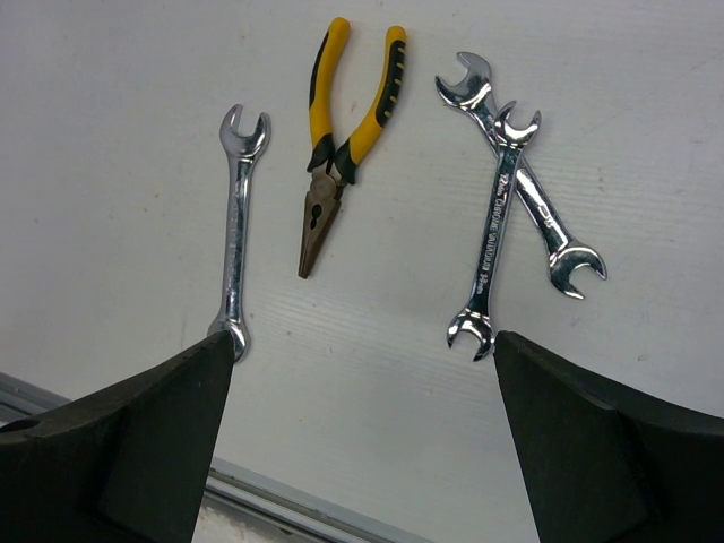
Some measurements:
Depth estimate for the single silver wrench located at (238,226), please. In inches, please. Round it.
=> 12 in
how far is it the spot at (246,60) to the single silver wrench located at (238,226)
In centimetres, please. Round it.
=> 12 cm
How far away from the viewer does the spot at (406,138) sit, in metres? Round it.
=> 0.28 m
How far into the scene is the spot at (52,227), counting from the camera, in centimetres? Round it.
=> 38 cm
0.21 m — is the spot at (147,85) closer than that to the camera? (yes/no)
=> No
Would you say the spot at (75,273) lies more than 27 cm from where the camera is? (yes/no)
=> Yes
